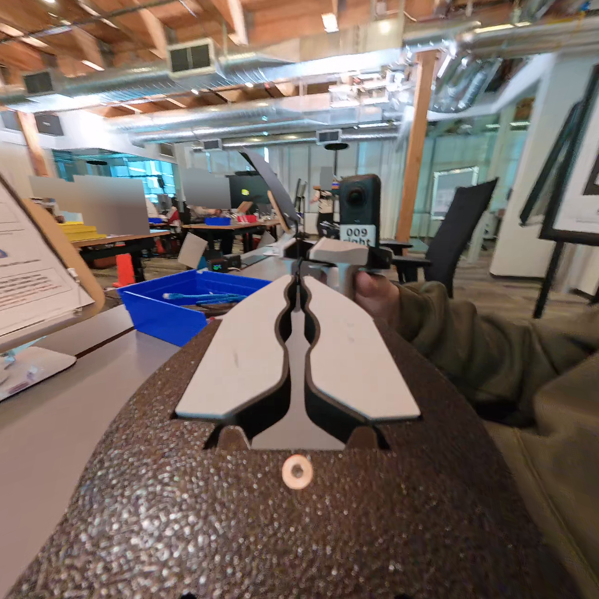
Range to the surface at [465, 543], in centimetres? Around 4.1 cm.
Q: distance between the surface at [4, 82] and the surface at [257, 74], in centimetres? About 492.9 cm, straight-line.
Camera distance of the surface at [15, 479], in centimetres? Roughly 26.6 cm.
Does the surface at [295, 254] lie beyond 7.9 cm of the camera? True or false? true
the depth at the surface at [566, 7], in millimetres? I'd say 2543 mm.
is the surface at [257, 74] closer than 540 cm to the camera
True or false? true
